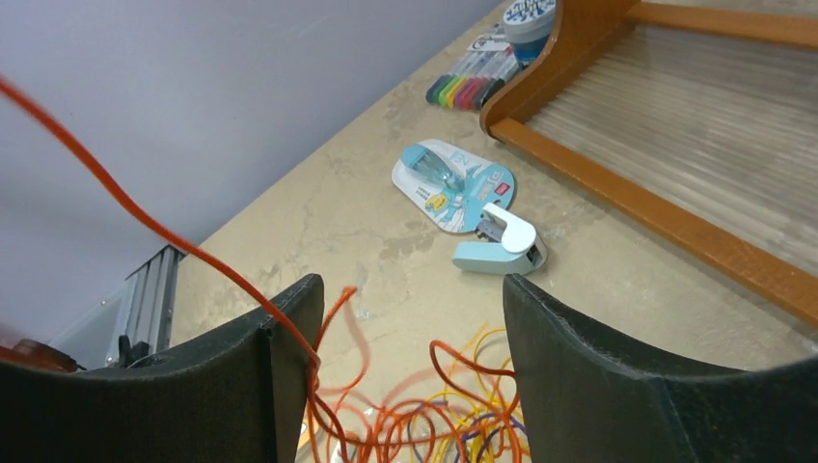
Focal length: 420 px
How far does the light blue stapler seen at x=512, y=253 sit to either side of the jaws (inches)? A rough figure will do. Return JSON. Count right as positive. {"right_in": 3}
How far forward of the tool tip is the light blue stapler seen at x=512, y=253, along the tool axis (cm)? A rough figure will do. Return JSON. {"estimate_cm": 9}
